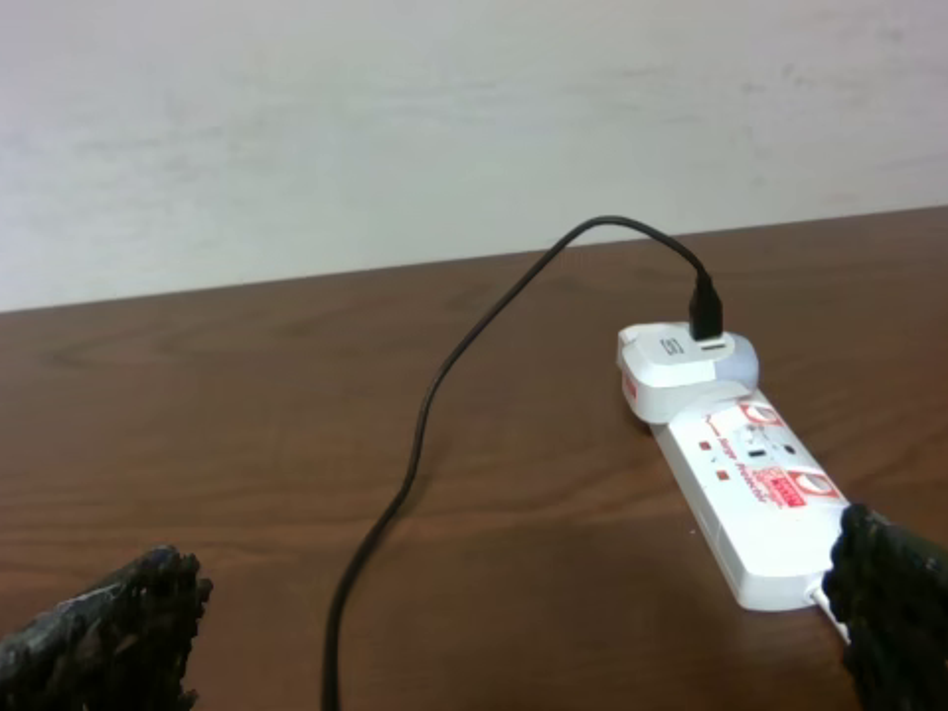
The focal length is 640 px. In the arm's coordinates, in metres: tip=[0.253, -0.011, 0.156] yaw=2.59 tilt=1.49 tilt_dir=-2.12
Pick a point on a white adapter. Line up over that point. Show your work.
White adapter: at (761, 492)
Spot straight below the gripper: below the picture
Error right in the picture ~ 0.112 m
Error up in the picture ~ 0.155 m
Picture right, in the arm's axes = (cos(yaw), sin(yaw)) = (cos(2.59), sin(2.59)) = (-0.852, 0.524)
Picture up, in the arm's axes = (-sin(yaw), cos(yaw)) = (-0.524, -0.852)
Move = error right * picture right + error up * picture up = 0.112 * (-0.852, 0.524) + 0.155 * (-0.524, -0.852) = (-0.177, -0.073) m
New position = tip + move = (0.253, -0.011) + (-0.177, -0.073) = (0.076, -0.084) m
Distance to move = sqrt((-0.177)**2 + (-0.073)**2) = 0.191 m
Lined up already (within 0.02 m)? 0.191 >= 0.02, so no
